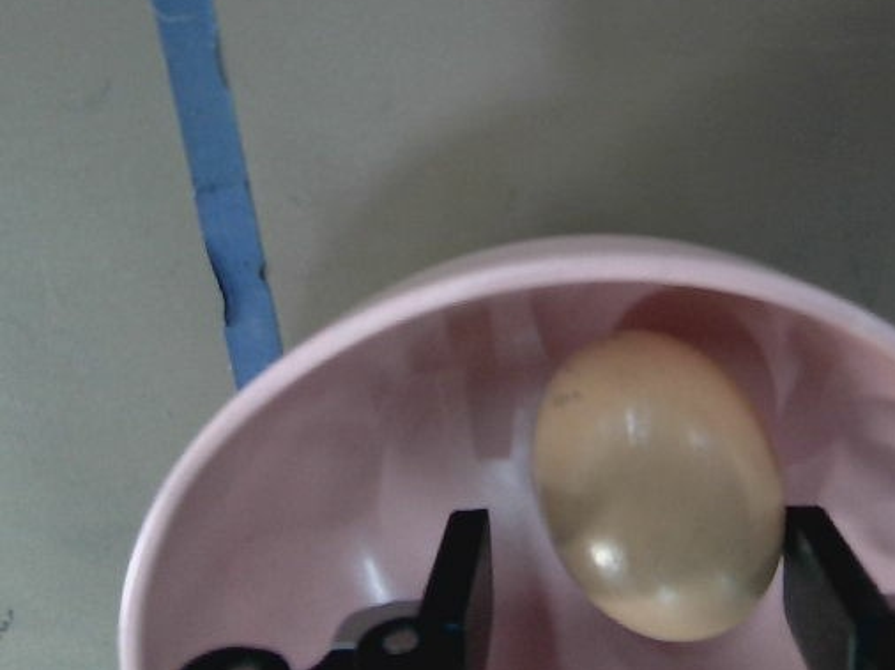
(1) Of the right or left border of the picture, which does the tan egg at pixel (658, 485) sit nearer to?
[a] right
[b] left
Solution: [a] right
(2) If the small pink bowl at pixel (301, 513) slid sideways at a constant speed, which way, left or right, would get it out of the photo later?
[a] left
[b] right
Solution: [b] right
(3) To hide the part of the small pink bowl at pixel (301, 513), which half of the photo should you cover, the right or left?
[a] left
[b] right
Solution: [a] left
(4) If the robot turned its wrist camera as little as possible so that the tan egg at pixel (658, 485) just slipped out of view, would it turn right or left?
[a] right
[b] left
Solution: [b] left
